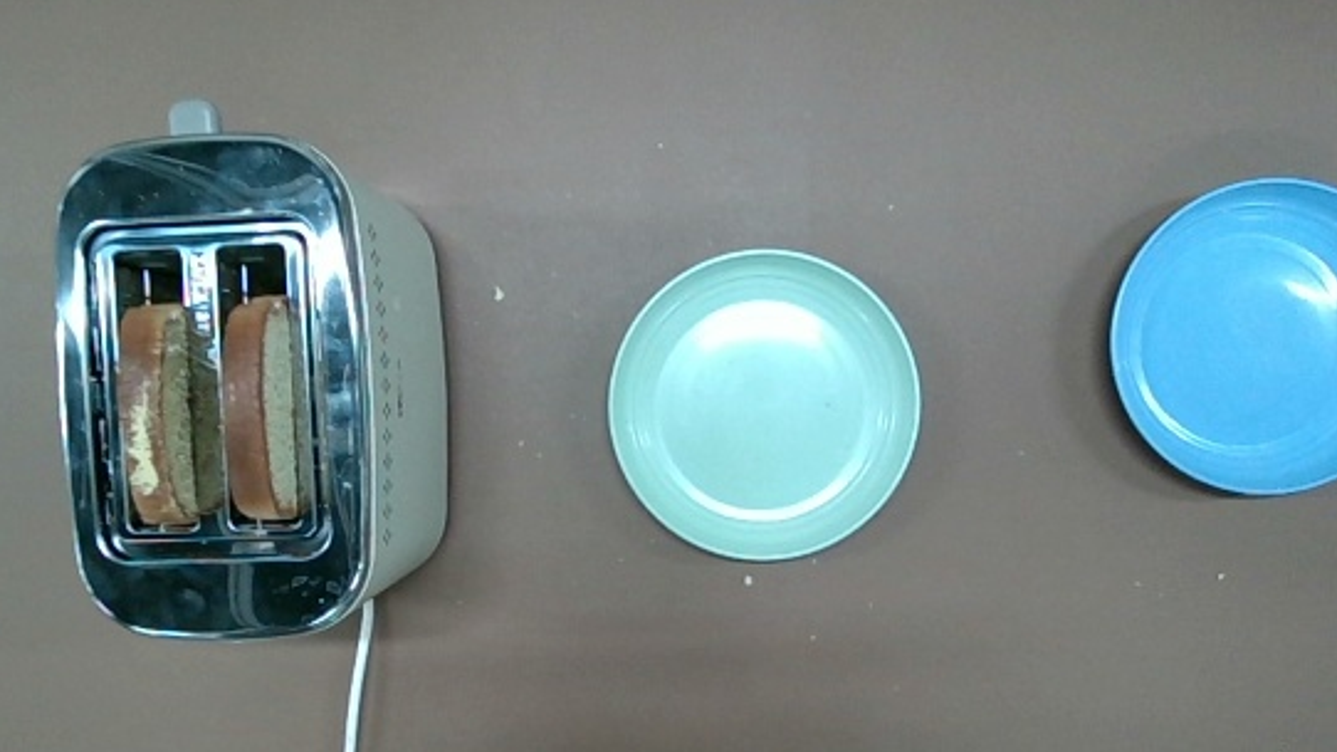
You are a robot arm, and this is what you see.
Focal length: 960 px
Is the slice at [265, 397] or is the green plate the farther one from the camera?
[A] the slice
[B] the green plate
[B]
Camera-to-toaster range?
[A] 153.4cm
[B] 83.8cm
[C] 45.8cm
[C]
Taking depth into account, what's the distance between the toaster at [198, 218] and the slice at [265, 397]?
[A] 16.4cm
[B] 10.2cm
[B]
Can the hand, opened 10cm, get around the green plate?
[A] No
[B] Yes
[A]
How long is the slice at [265, 397], measured along its longest visible side?
[A] 10.2cm
[B] 4.8cm
[A]
